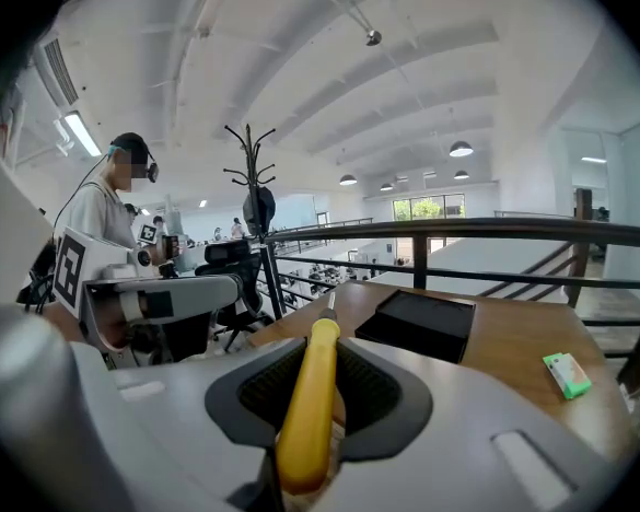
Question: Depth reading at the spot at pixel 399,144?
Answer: 4.02 m

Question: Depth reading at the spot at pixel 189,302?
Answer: 0.11 m

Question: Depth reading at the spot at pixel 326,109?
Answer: 3.05 m

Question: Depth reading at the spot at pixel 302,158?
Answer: 4.73 m

